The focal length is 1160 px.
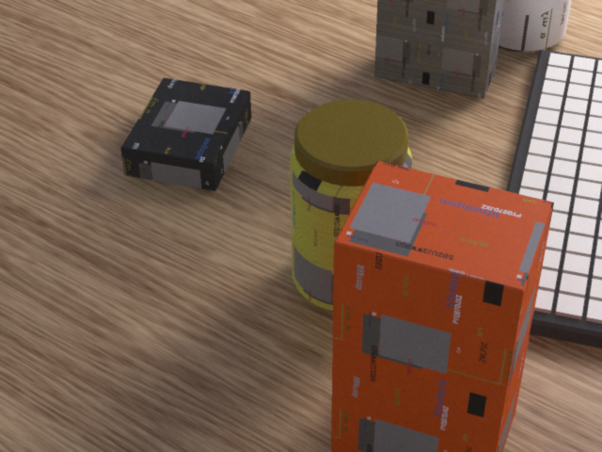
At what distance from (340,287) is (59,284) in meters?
0.265

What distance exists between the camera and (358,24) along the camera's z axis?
995 mm

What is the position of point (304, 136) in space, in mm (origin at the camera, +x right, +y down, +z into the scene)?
(2, -53, 686)

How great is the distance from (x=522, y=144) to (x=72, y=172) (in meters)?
0.331

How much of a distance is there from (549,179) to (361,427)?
271 millimetres

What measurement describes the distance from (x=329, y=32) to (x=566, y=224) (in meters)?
0.301

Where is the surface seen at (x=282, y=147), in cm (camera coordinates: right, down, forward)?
(-1.4, -5.9, 87.4)

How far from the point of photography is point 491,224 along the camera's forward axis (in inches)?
22.19

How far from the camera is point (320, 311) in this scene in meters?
0.750

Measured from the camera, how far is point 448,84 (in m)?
0.917

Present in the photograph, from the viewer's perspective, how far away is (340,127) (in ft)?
2.269

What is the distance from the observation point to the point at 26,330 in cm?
74.0

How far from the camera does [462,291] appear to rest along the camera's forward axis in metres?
0.545

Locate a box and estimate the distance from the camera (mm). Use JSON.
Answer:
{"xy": [433, 313], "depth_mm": 562}

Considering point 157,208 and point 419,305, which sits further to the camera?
point 157,208

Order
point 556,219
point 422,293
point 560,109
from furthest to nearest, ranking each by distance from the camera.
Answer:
point 560,109, point 556,219, point 422,293

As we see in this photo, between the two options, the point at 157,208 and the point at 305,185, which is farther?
the point at 157,208

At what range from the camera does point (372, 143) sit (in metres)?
0.680
